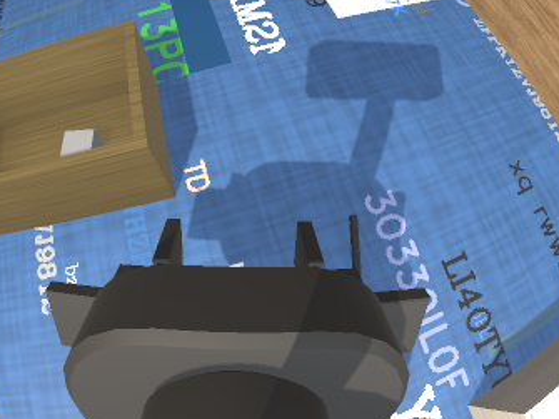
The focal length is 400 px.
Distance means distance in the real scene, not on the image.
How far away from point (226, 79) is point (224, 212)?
0.101 metres

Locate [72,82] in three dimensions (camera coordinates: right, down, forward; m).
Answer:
(-0.140, -0.082, 0.236)

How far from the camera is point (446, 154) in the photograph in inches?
10.08

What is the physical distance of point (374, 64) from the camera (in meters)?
0.282

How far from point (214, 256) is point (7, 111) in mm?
184

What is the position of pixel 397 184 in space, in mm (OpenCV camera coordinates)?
(75, -14, 248)

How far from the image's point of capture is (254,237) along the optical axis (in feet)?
0.773

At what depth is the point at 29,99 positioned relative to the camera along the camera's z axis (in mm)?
236

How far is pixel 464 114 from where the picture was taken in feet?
0.877

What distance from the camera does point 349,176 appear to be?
250 mm

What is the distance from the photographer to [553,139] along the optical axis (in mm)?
261

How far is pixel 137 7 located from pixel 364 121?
21.8 cm

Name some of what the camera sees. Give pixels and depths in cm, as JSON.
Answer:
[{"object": "bin", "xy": [32, 127], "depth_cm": 25.5}, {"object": "cube", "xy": [80, 141], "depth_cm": 22.8}]

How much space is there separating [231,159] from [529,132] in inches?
8.79

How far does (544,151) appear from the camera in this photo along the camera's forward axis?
258mm
